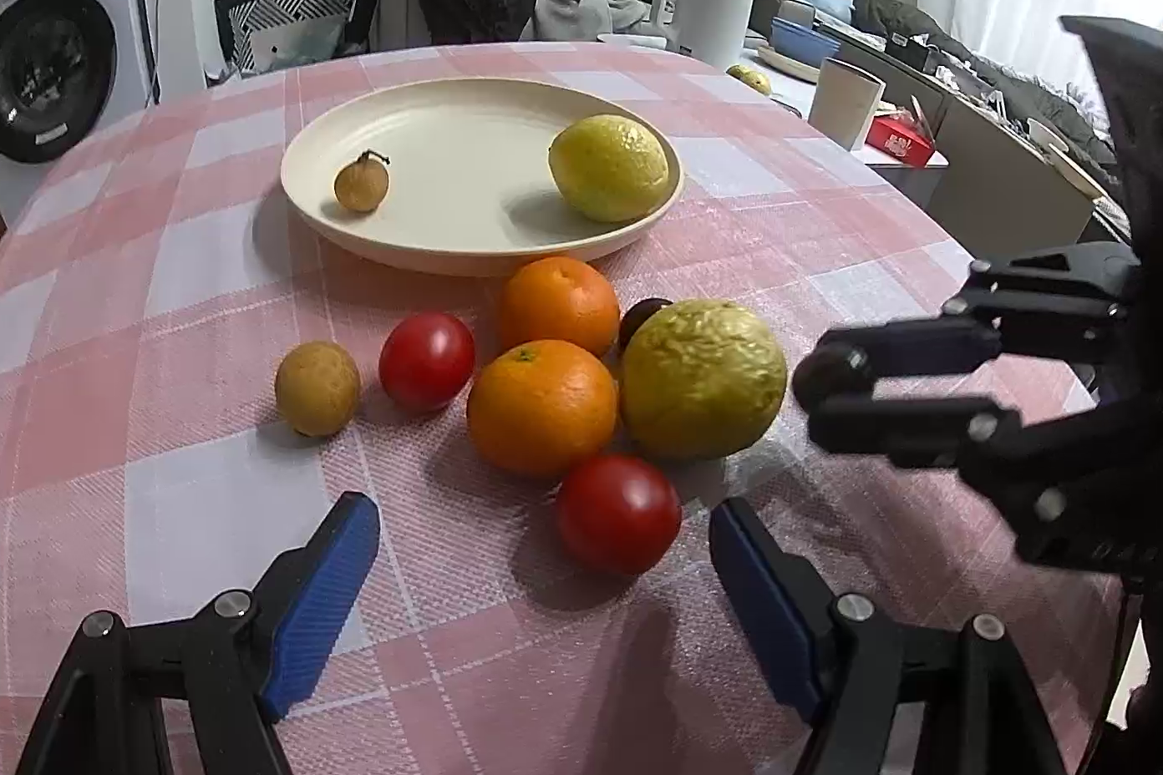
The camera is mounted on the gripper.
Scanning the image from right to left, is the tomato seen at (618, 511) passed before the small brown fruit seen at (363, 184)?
yes

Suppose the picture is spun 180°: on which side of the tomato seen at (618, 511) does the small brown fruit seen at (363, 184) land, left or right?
right

